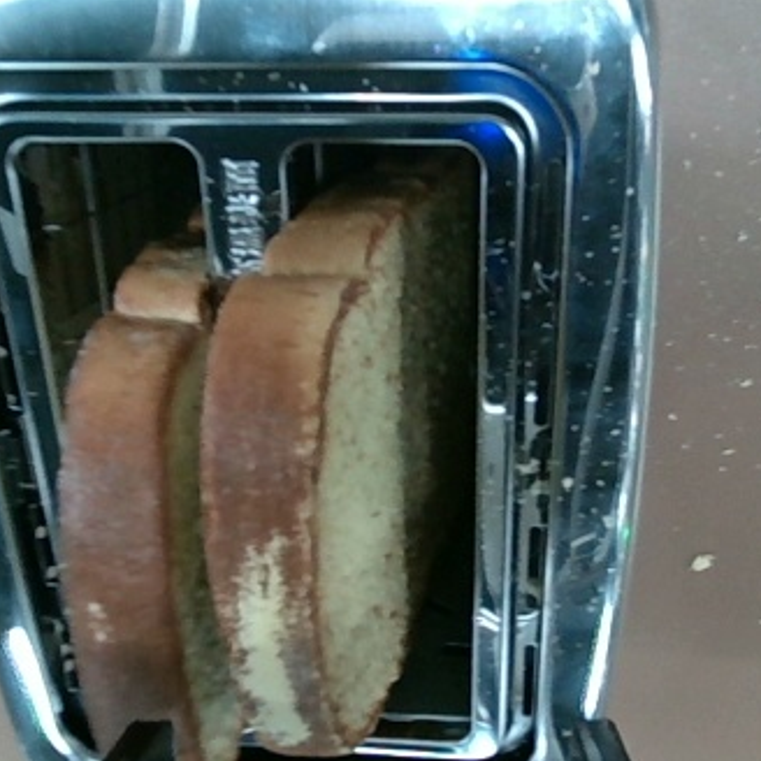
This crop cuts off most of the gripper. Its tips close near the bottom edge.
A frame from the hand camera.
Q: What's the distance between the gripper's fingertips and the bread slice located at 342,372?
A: 72 millimeters
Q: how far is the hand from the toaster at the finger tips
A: 135 millimeters
